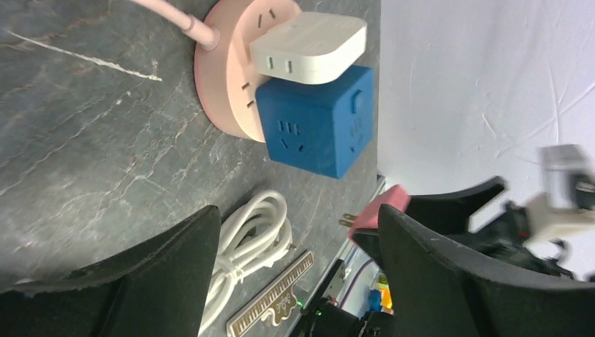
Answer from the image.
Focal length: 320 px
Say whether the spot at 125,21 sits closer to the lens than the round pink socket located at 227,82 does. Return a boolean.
true
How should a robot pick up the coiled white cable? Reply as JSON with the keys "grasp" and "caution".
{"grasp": "close the fingers around the bundled loops together", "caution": "avoid pulling on a single strand, which could undo the coil"}
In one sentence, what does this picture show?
A gripper's dark fingers reach over a dark grey surface holding a round pink power socket with a blue cube adapter and a white adapter attached, a coiled white cable and other small items.
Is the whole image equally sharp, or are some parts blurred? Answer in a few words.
Some parts are blurred, especially at the right.
